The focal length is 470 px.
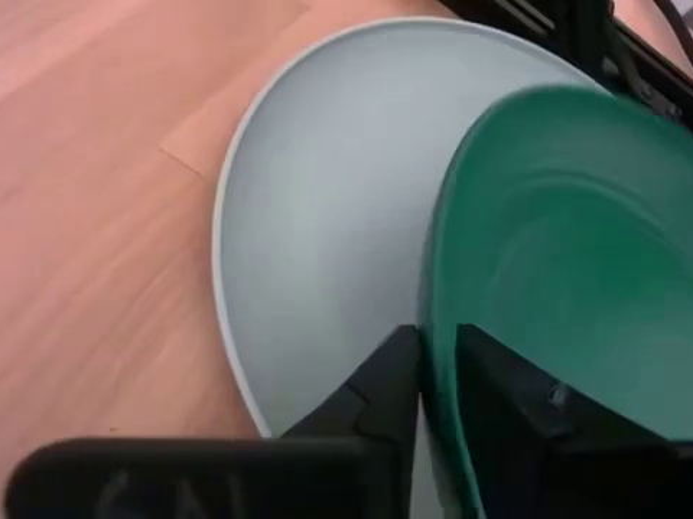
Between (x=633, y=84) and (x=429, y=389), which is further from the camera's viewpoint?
(x=633, y=84)

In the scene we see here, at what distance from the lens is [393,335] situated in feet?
0.322

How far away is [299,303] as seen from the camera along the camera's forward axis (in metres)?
0.160

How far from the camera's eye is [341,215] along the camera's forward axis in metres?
0.179

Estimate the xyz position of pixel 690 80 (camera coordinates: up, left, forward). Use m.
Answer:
(0.115, -0.220, 0.279)

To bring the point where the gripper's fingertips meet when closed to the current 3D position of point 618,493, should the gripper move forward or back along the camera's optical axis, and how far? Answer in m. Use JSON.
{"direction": "back", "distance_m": 0.066}

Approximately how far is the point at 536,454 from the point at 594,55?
0.871ft

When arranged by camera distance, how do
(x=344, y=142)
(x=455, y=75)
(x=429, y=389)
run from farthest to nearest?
(x=455, y=75), (x=344, y=142), (x=429, y=389)

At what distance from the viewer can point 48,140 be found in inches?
6.45

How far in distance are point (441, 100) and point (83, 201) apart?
0.497 feet

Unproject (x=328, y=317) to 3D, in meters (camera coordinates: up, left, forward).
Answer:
(-0.020, 0.006, 0.162)

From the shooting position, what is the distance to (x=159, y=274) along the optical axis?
6.17 inches

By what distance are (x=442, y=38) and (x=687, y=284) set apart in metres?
0.157

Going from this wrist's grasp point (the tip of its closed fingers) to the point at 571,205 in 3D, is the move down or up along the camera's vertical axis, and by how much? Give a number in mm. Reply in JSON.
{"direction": "up", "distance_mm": 38}

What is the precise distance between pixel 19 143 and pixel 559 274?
0.183m

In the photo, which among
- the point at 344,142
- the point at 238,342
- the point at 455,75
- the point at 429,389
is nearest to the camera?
the point at 429,389

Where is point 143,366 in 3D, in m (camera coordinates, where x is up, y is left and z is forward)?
(-0.032, 0.060, 0.144)

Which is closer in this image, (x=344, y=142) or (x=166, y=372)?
(x=166, y=372)

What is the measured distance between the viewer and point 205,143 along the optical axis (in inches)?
7.12

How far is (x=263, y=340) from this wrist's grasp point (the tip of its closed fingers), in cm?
5.9

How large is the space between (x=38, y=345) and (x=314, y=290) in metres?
0.081

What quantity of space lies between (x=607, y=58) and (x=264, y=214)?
0.228m

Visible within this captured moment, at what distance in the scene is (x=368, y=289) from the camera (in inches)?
6.73

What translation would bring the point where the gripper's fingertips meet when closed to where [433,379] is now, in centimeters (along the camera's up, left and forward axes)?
(-0.5, 0.3, -1.8)

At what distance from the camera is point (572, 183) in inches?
6.40

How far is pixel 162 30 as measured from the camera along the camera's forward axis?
19.6cm

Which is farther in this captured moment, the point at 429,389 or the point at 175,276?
the point at 175,276
